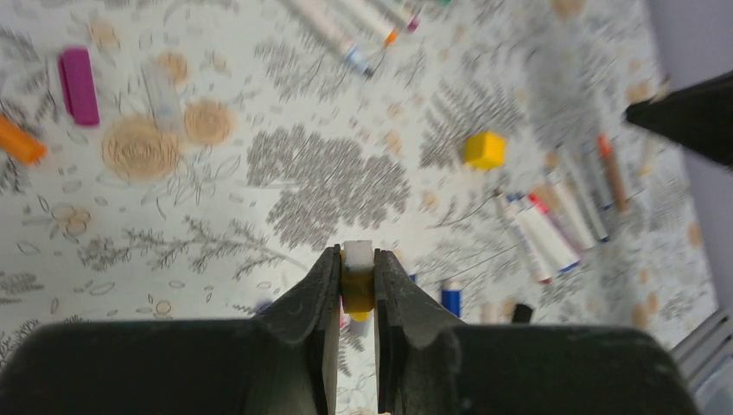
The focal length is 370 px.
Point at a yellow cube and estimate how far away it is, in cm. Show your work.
Position in the image: (484, 144)
Edge pixels: (465, 150), (504, 150)
Size in pixels = 504 − 465 = 39 px
Real size ≈ 3.4 cm
Distance = focal length × real size / size in pixels = 370 × 3.4 / 39 = 32.3 cm
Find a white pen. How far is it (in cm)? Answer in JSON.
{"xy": [352, 54], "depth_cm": 28.5}
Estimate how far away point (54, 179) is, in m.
0.195
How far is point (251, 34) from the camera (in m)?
0.259
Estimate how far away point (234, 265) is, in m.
0.235
